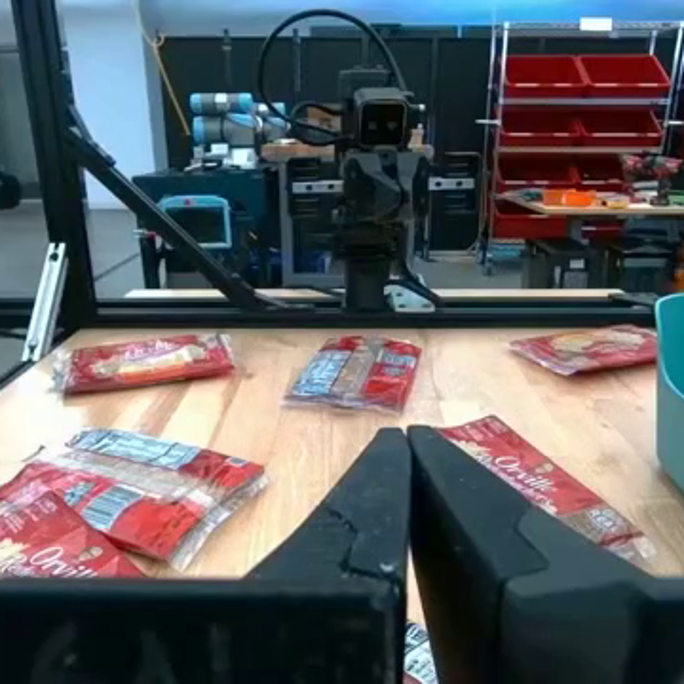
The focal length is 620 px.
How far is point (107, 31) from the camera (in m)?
4.036
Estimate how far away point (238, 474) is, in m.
0.412
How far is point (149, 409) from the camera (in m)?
0.539
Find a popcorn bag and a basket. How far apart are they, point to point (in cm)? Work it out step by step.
Popcorn bag: at (183, 358), depth ≈ 61.9 cm
Basket: at (624, 75), depth ≈ 344.2 cm
Offset in the image plane ≈ 232.8 cm
Depth offset = 344.2 - 61.9 = 282.3 cm
Straight-line distance = √(offset in the image plane² + depth offset²) = √(232.8² + 282.3²) = 365.9 cm
